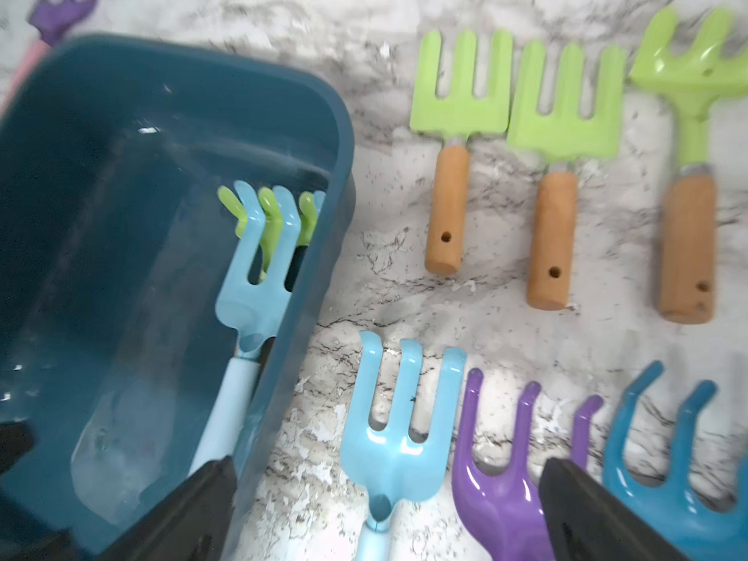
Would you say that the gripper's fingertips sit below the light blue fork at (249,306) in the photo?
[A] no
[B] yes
[B] yes

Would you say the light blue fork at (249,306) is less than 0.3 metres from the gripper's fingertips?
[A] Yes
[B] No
[A] Yes

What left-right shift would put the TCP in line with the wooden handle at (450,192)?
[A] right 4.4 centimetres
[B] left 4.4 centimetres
[A] right 4.4 centimetres

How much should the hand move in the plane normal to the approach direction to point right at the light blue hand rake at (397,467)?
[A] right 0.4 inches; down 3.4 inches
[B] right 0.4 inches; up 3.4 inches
[A] right 0.4 inches; down 3.4 inches

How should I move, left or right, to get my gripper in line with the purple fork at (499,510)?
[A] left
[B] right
[B] right

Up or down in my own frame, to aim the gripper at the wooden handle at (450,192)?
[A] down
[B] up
[B] up

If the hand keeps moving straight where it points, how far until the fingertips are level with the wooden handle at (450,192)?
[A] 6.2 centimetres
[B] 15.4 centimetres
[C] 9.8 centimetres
[B] 15.4 centimetres

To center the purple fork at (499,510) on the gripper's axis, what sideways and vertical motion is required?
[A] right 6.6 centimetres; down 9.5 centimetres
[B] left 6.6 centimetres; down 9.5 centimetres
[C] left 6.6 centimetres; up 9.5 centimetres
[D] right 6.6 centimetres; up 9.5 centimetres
[A] right 6.6 centimetres; down 9.5 centimetres

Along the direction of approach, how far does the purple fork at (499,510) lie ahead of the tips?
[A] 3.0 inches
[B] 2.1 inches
[B] 2.1 inches

